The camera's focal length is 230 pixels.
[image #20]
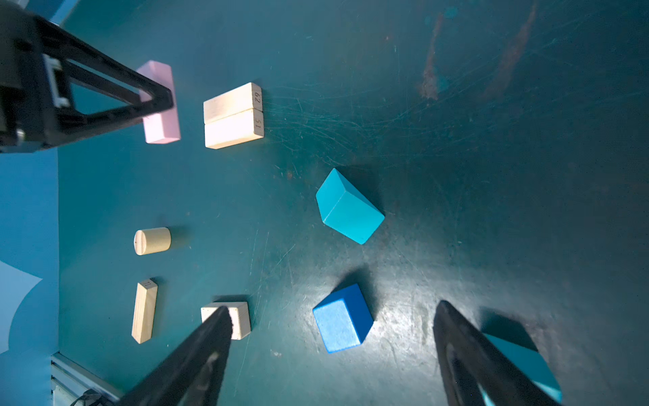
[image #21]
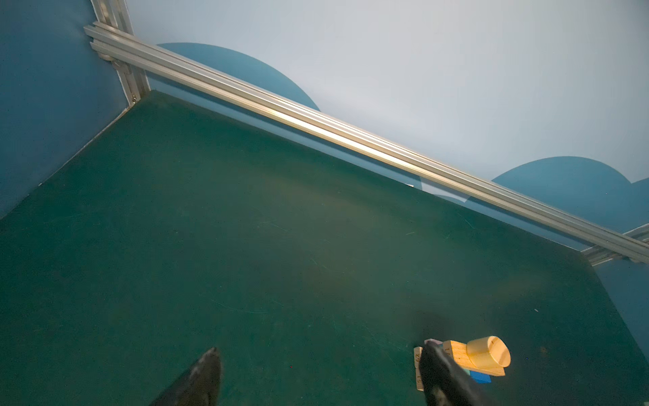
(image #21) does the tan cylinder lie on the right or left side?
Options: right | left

right

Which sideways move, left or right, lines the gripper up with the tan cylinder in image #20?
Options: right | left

left

